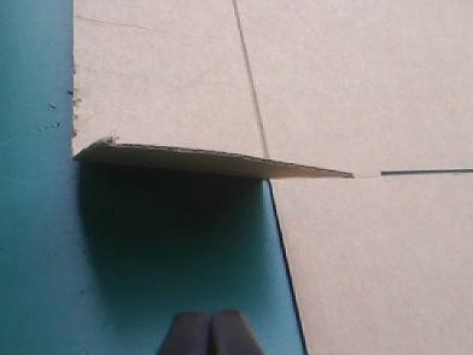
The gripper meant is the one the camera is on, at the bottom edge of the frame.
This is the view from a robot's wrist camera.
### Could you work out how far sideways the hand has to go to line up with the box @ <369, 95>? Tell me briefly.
It's 9.0 cm to the right.

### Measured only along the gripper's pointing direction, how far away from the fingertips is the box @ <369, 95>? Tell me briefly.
22.5 cm.

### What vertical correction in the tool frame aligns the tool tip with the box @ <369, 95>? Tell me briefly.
Shift 0.8 cm up to line up.

